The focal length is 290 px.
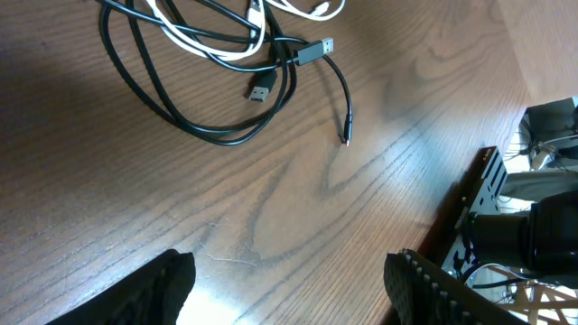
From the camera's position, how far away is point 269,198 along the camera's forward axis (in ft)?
0.801

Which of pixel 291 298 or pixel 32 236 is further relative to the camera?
pixel 291 298

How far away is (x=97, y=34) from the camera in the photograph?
0.603 ft

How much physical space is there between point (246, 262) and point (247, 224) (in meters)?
0.029

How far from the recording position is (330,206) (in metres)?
0.283

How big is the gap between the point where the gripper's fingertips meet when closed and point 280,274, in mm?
157

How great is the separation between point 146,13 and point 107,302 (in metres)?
0.205

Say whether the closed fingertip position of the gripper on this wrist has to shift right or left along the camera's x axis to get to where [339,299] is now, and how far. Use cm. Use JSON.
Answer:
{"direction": "right", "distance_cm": 4.6}

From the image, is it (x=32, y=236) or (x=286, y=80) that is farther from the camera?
(x=286, y=80)

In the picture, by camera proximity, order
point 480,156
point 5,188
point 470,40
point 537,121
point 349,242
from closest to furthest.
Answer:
point 5,188
point 349,242
point 480,156
point 470,40
point 537,121

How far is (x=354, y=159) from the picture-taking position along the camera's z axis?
312 mm

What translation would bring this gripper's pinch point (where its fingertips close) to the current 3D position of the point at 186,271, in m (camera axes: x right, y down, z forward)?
(-0.037, 0.005, 0.010)

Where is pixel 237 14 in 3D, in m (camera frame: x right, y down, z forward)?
(-0.044, -0.122, 0.241)

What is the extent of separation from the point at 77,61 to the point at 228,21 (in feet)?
0.383

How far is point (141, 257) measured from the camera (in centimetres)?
18.3

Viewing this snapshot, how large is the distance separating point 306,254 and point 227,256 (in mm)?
75

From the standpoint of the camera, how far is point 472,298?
0.064 metres

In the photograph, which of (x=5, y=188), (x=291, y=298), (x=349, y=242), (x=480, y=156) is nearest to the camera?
(x=5, y=188)

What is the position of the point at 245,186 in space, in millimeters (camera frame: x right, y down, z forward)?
(-36, 18, 232)

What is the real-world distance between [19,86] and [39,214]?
0.071 metres

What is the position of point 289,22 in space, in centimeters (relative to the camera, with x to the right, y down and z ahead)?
(-0.2, -13.6, 28.2)

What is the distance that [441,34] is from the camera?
474mm

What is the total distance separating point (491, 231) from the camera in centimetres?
35.6

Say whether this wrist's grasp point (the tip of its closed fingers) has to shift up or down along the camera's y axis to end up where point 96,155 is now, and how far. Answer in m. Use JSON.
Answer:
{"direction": "up", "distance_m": 0.038}

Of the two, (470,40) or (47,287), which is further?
(470,40)

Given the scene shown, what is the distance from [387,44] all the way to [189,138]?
0.957ft

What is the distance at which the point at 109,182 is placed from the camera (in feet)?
0.585
